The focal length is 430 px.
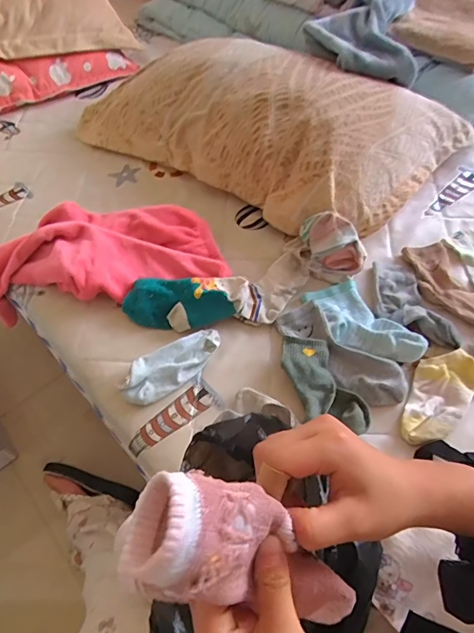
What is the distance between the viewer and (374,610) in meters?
0.383

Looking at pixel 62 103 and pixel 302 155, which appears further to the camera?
pixel 62 103

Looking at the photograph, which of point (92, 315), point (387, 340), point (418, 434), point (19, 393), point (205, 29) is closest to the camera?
point (418, 434)

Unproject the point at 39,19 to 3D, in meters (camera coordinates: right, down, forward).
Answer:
(-0.462, -0.691, 1.002)

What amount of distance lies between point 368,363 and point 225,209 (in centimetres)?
41.8

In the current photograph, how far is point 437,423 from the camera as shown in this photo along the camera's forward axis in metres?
0.583

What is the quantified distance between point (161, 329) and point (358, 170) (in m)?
0.419

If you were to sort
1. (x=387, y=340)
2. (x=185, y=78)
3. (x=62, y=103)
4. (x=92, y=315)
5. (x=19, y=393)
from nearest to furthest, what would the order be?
1. (x=387, y=340)
2. (x=92, y=315)
3. (x=185, y=78)
4. (x=62, y=103)
5. (x=19, y=393)

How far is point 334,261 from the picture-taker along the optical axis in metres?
0.721

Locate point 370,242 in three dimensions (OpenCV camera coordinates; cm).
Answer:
(23.8, -13.2, 77.2)

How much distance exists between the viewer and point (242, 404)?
60.8cm

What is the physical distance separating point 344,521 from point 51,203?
0.845 meters

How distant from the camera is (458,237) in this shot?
77.8 centimetres

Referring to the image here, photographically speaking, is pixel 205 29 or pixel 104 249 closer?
pixel 104 249

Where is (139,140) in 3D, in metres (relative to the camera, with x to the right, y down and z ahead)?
(-0.208, -0.373, 0.913)

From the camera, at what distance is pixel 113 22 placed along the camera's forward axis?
3.509 feet

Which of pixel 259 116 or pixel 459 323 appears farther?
pixel 259 116

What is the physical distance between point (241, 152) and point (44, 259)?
15.71 inches

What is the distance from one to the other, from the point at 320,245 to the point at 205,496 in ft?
1.823

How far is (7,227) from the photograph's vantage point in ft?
2.705

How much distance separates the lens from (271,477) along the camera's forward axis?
249 millimetres

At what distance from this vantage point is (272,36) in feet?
3.547

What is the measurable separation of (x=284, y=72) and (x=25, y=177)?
1.907 ft
